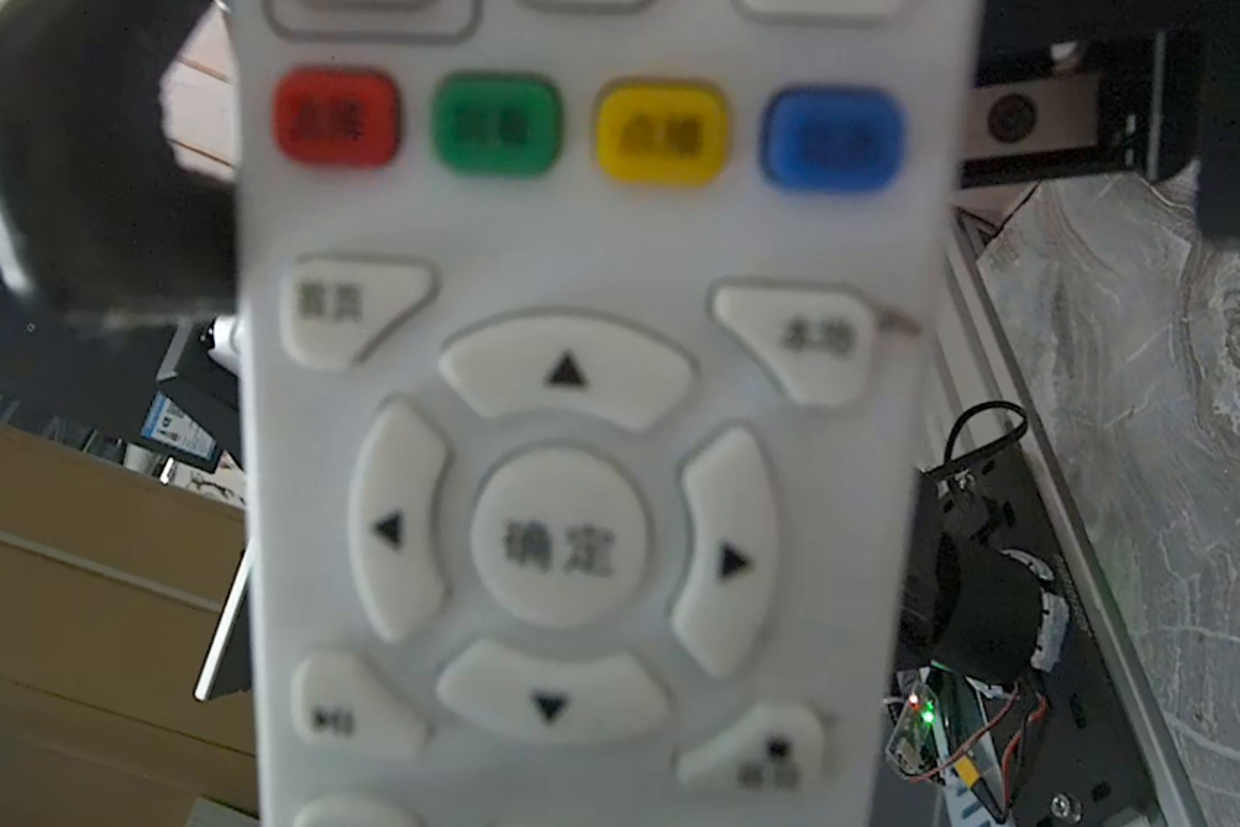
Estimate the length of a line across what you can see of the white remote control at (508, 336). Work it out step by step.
Real size ~ 4.9 cm
Opposite edges: (243, 336), (923, 336)
Apparent size = 923 - 243 = 680 px
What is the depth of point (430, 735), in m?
0.076
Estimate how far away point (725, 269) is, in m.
0.068
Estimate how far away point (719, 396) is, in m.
0.070
